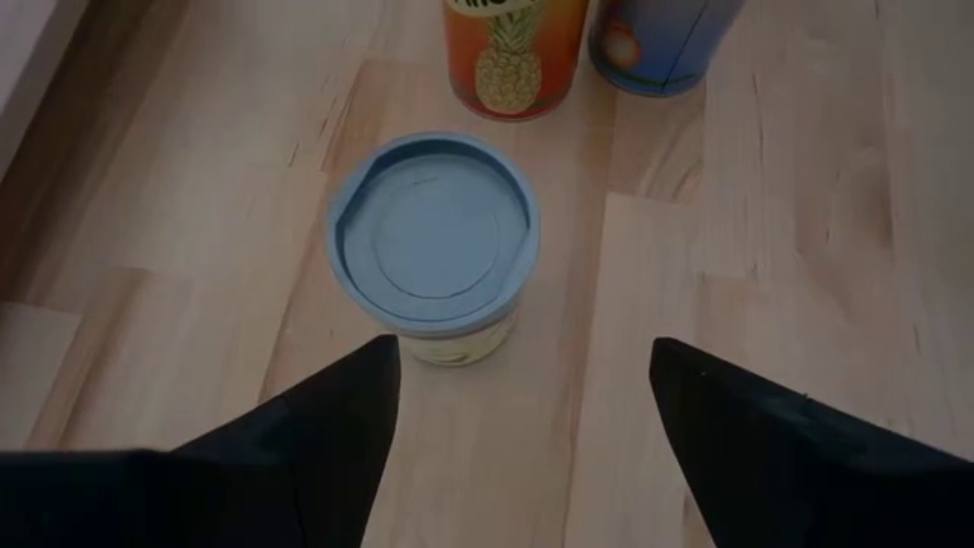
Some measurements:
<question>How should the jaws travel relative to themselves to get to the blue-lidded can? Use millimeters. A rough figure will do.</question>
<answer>28 left, then 16 up, then 58 forward</answer>
